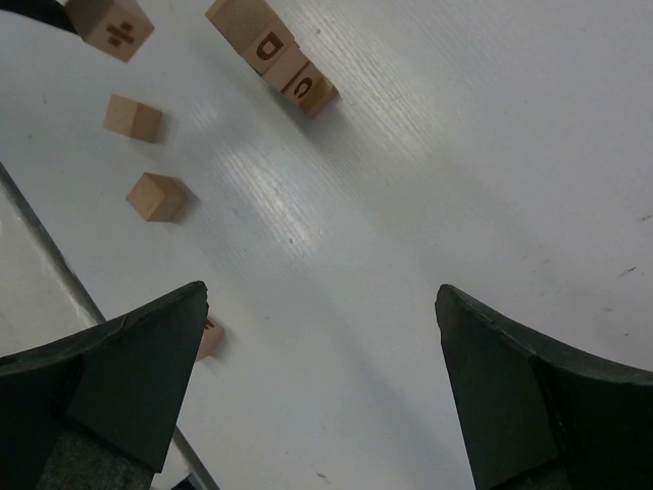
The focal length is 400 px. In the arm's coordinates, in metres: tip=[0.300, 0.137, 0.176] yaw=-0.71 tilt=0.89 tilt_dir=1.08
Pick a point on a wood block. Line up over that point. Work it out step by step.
Wood block: at (114, 26)
Spot straight below the gripper: (385, 263)
Gap right in the image ≈ -0.131 m
Gap up in the image ≈ 0.138 m
Image right, in the arm's axes = (cos(yaw), sin(yaw)) = (cos(-0.71), sin(-0.71)) = (0.758, -0.652)
Image up, in the arm's axes = (-sin(yaw), cos(yaw)) = (0.652, 0.758)
Move = gap right × image right + gap up × image up = -0.131 × (0.758, -0.652) + 0.138 × (0.652, 0.758) = (-0.009, 0.190) m
New position = tip + move = (0.300, 0.137) + (-0.009, 0.190) = (0.291, 0.327) m
Distance to move = √((-0.009)² + 0.190²) = 0.190 m
Already lined up (within 0.02 m)? 0.190 ≥ 0.02, so no
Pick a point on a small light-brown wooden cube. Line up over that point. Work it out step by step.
Small light-brown wooden cube: at (324, 92)
Spot straight below the gripper: (385, 263)
Gap right in the image ≈ -0.043 m
Gap up in the image ≈ 0.129 m
Image right, in the arm's axes = (cos(yaw), sin(yaw)) = (cos(-0.71), sin(-0.71)) = (0.758, -0.652)
Image up, in the arm's axes = (-sin(yaw), cos(yaw)) = (0.652, 0.758)
Move = gap right × image right + gap up × image up = -0.043 × (0.758, -0.652) + 0.129 × (0.652, 0.758) = (0.052, 0.126) m
New position = tip + move = (0.300, 0.137) + (0.052, 0.126) = (0.352, 0.263) m
Distance to move = √(0.052² + 0.126²) = 0.136 m
Already lined up (within 0.02 m)? 0.136 ≥ 0.02, so no
